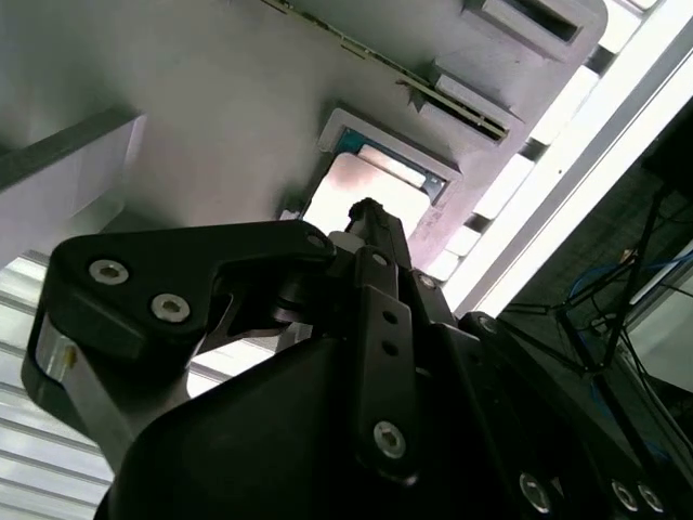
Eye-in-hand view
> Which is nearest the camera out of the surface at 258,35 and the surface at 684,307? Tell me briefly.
Should be the surface at 258,35.
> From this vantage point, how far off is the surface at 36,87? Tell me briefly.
Estimated at 17.1 cm.
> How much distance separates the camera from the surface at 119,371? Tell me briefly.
7.3 cm from the camera.
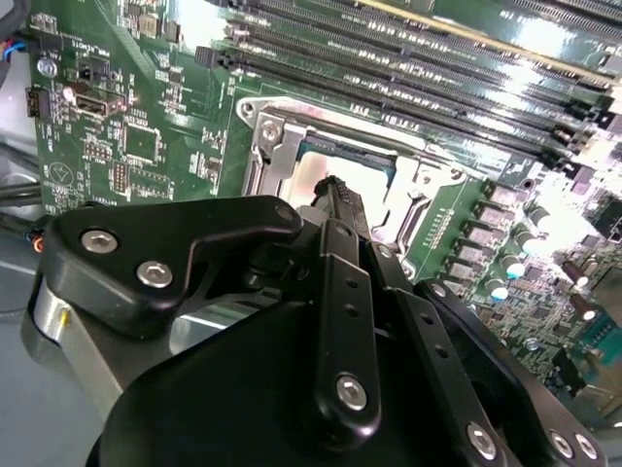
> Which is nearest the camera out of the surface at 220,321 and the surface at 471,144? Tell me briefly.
Should be the surface at 471,144.
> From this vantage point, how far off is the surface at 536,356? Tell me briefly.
Estimated at 21.6 cm.
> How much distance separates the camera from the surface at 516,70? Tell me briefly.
14.5 cm from the camera.
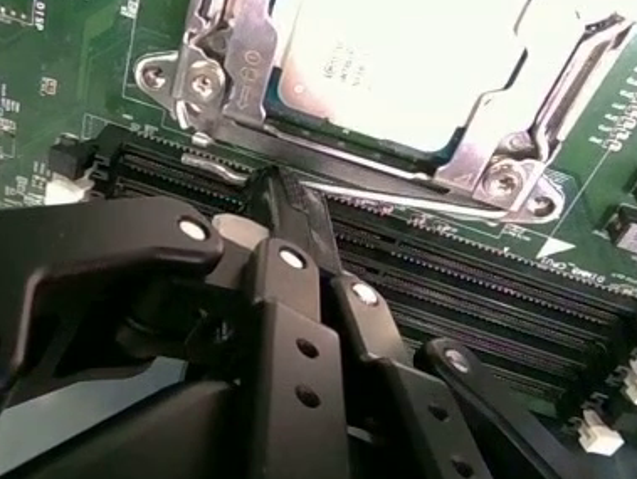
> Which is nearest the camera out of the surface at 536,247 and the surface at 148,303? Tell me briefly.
Should be the surface at 148,303.
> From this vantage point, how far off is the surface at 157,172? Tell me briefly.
Estimated at 16.1 cm.
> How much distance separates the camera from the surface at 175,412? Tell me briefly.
8.2 cm from the camera.
